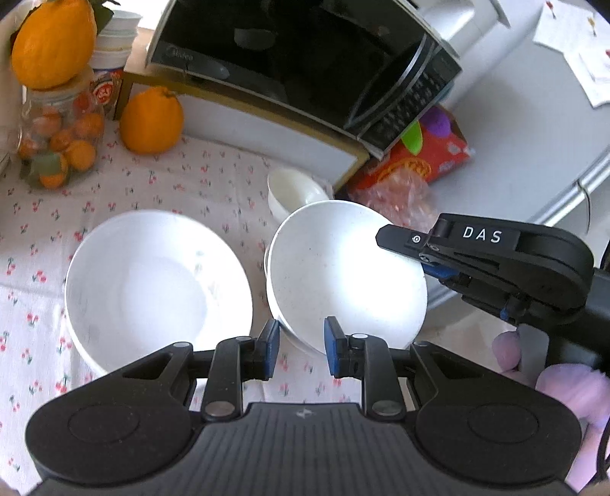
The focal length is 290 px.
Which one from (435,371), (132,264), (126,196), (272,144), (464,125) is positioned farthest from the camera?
(464,125)

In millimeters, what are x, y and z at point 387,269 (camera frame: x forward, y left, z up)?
(201, -62, -7)

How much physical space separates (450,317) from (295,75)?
997 millimetres

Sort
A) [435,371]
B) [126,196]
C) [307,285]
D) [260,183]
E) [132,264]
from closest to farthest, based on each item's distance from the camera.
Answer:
1. [435,371]
2. [307,285]
3. [132,264]
4. [126,196]
5. [260,183]

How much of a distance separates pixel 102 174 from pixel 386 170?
0.662m

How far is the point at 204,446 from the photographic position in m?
0.045

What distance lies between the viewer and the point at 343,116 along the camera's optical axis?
1.410ft

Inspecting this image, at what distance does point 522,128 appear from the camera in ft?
1.837

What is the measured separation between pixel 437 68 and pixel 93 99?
50.7 cm

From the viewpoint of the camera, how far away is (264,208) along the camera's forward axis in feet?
1.394

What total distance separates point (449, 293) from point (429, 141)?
0.441 m

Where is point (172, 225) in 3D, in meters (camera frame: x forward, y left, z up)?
(0.267, 0.132, 0.036)

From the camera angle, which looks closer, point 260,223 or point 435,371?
point 435,371

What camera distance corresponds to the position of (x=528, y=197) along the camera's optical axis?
0.566 meters

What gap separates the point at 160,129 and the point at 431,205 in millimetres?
690

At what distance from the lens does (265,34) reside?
0.939 ft

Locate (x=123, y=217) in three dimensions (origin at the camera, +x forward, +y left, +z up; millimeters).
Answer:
(230, 171, 41)

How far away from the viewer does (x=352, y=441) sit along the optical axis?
0.049 m

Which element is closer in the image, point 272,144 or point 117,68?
point 117,68

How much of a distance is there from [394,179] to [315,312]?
2.110ft

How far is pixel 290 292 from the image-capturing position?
174 millimetres

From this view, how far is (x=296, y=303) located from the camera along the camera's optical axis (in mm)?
173

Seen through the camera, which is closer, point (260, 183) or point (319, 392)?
point (319, 392)
